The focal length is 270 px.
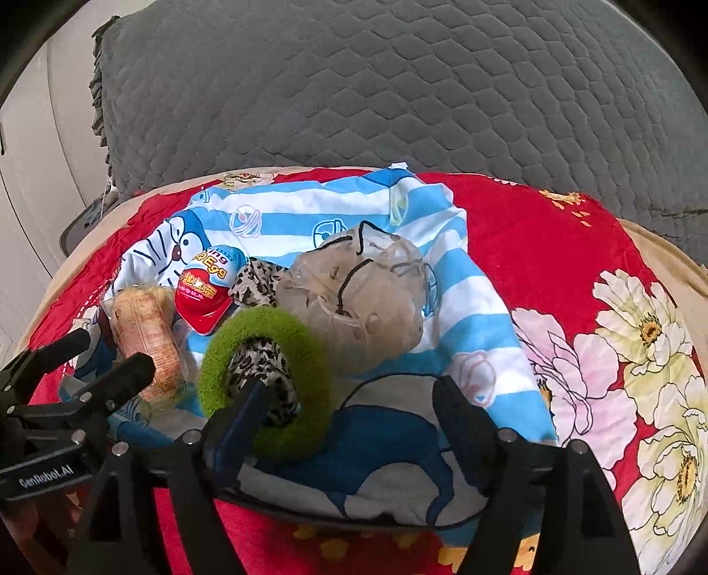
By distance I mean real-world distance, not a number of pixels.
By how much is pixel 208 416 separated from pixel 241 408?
5.6cm

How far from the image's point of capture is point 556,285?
187 mm

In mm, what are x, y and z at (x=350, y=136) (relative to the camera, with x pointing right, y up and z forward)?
(-3, 287, 386)

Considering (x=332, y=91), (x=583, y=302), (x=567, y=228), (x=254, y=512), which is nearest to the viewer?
(x=254, y=512)

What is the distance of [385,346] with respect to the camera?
0.135 metres

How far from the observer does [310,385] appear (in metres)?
0.125

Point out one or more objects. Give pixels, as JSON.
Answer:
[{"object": "black cord", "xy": [340, 294]}, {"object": "green fuzzy hair ring", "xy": [265, 381]}]

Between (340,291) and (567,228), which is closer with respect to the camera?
(340,291)

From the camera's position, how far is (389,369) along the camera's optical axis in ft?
0.534

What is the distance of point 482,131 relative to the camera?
0.336m

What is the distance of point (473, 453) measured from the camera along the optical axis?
6.8 centimetres

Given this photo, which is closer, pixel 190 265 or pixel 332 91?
pixel 190 265

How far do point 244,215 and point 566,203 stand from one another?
1.318 feet

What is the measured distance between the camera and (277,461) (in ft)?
0.404

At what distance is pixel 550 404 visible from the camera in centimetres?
12.9

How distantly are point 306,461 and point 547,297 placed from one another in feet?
0.701

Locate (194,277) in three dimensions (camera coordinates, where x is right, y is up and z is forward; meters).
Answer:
(-0.114, 0.023, 0.172)

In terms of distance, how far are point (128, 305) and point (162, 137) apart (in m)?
0.517
